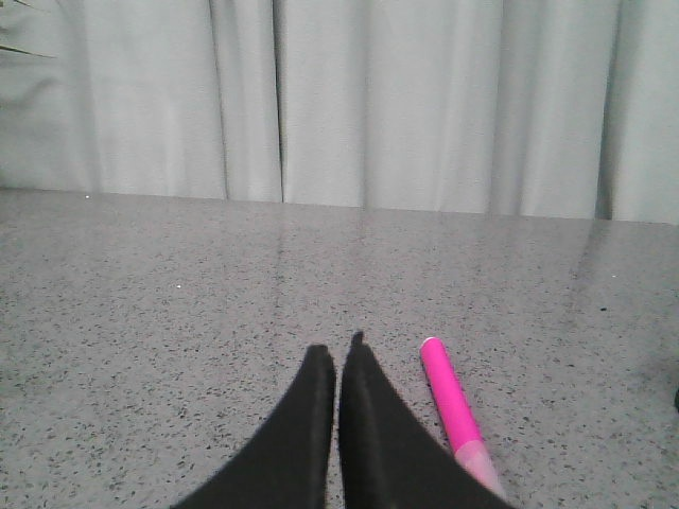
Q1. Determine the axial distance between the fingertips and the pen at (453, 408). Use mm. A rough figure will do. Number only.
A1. 118

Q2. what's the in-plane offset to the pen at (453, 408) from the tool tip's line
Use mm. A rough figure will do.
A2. 59 to the right and 103 down

